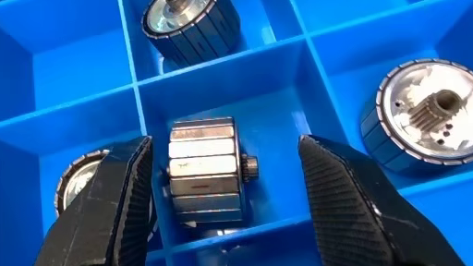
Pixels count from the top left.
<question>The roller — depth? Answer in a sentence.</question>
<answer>Measured from the camera, the roller is 4.2 in away.</answer>
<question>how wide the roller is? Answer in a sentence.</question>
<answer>The breadth of the roller is about 1.1 in.</answer>
